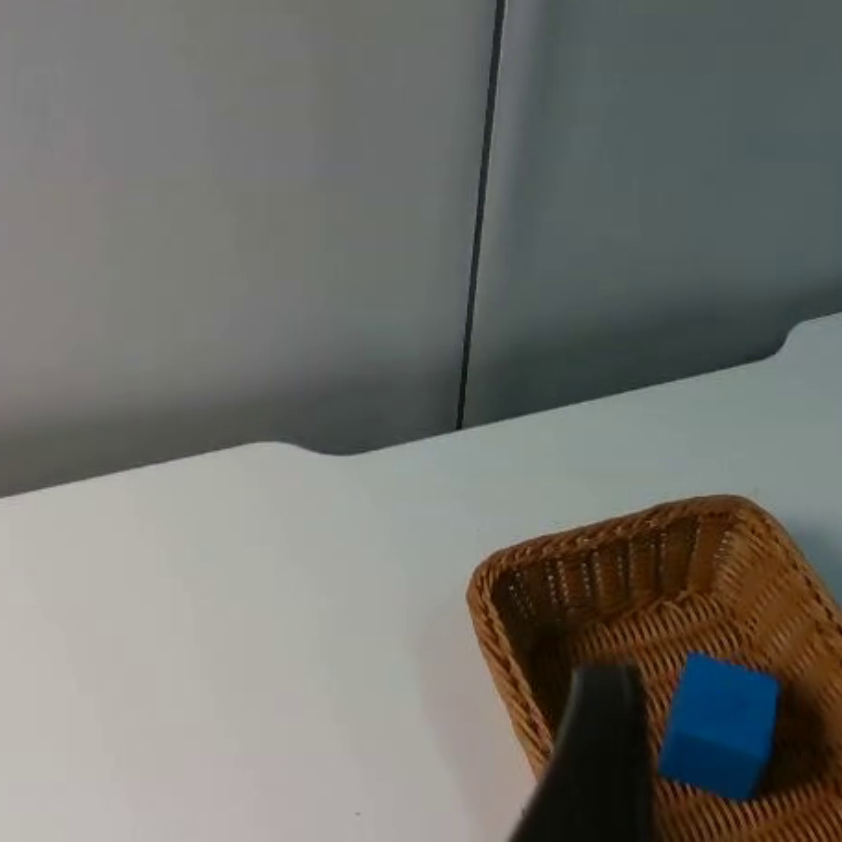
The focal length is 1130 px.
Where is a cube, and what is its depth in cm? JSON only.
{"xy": [721, 726], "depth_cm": 57.2}
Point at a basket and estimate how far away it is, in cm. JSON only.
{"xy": [503, 630], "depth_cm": 59.5}
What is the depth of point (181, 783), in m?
0.587
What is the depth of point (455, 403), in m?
0.851
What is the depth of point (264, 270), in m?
0.689
